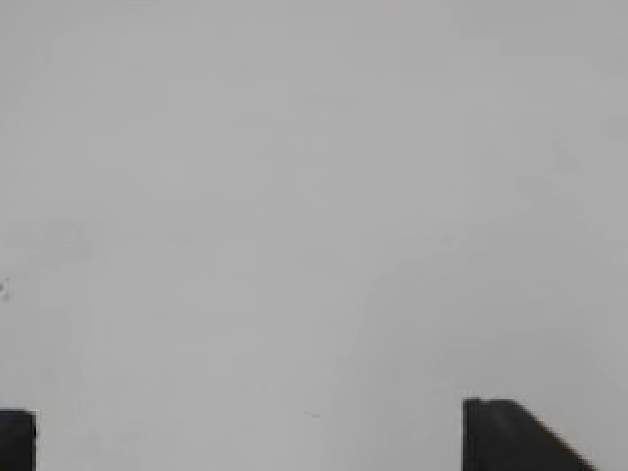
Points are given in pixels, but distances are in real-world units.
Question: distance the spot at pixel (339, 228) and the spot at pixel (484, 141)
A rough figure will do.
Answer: It's about 4 inches.

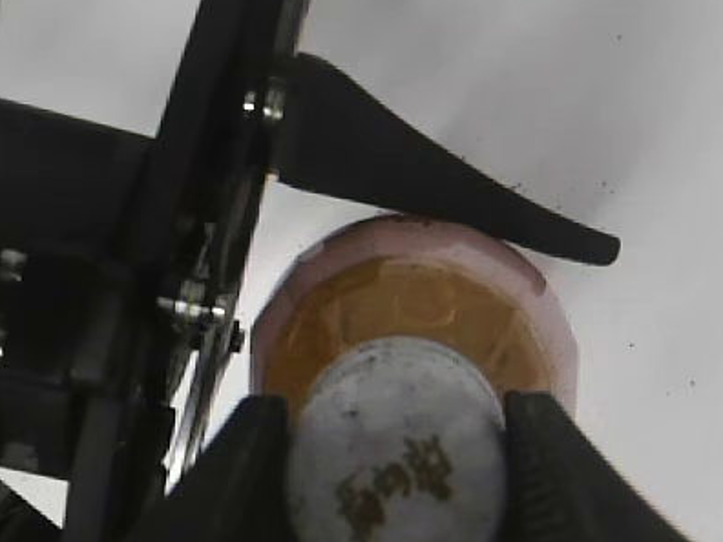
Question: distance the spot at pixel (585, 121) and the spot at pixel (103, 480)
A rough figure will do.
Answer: It's about 9 inches.

